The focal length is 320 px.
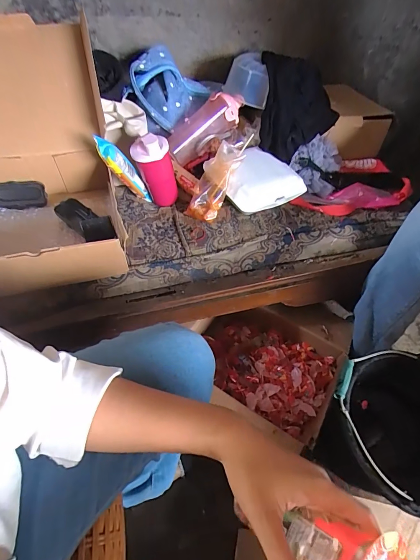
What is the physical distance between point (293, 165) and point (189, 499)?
2.519 ft

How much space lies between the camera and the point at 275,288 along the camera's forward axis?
68.7cm

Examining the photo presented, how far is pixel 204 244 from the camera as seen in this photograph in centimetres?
64.0

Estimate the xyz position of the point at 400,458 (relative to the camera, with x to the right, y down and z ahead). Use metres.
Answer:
(0.417, 0.390, 0.693)

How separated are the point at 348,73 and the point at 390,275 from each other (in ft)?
2.762

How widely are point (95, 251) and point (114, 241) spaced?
1.40 inches

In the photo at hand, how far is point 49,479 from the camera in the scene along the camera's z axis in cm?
32.5

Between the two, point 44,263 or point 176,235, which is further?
point 176,235

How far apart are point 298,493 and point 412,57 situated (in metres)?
1.347

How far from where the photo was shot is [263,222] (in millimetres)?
691

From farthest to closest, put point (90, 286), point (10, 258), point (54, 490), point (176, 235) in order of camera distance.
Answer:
point (176, 235) → point (90, 286) → point (10, 258) → point (54, 490)

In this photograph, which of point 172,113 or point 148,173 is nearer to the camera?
point 148,173

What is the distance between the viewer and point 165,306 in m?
0.620

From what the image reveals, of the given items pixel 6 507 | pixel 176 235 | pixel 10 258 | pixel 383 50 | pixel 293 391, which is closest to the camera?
pixel 6 507

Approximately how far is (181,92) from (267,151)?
0.884 ft

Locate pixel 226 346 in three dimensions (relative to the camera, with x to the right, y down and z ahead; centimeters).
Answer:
(4.4, 17.1, 81.7)

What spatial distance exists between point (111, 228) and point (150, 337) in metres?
0.248

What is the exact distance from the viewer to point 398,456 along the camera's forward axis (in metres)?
0.697

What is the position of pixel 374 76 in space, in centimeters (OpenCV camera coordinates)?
(55.8, -69.0, 107.7)

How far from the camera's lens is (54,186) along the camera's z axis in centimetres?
69.0

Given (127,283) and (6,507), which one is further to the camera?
(127,283)

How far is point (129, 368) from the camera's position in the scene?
0.366m

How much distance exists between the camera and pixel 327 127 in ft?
2.421
